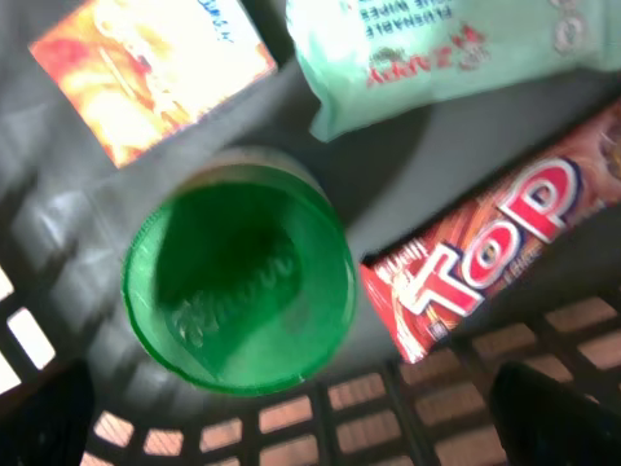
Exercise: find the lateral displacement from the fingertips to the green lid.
0.013 meters to the left
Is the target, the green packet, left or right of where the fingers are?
right
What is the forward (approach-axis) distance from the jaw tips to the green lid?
0.028 meters
